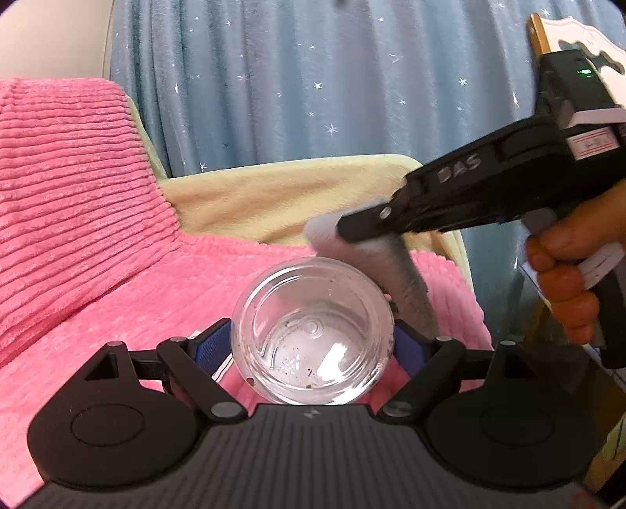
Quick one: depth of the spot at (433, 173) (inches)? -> ~5.0in.
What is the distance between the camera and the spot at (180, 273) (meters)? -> ~0.450m.
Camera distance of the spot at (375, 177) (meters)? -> ~0.474m.
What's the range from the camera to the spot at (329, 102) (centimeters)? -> ~60.2cm.
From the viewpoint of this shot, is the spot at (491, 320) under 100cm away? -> Yes.
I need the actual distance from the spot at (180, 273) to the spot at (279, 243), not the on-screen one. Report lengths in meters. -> ~0.203m.
